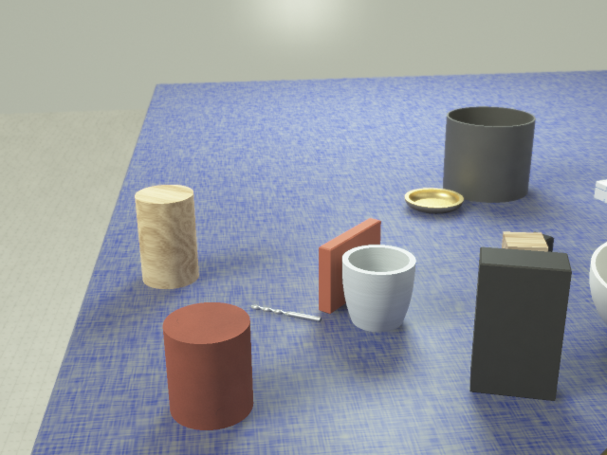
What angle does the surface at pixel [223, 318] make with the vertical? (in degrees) 90°
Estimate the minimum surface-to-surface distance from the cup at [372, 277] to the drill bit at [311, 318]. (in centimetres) 2 cm
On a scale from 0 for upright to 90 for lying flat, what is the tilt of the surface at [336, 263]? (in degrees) 0°
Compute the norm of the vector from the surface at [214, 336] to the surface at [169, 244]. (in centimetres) 17 cm
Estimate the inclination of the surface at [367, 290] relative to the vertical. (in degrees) 3°
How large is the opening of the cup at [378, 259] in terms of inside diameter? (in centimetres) 4 cm
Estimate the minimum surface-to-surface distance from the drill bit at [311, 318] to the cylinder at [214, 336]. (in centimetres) 8 cm
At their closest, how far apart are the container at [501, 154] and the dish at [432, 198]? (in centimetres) 1 cm
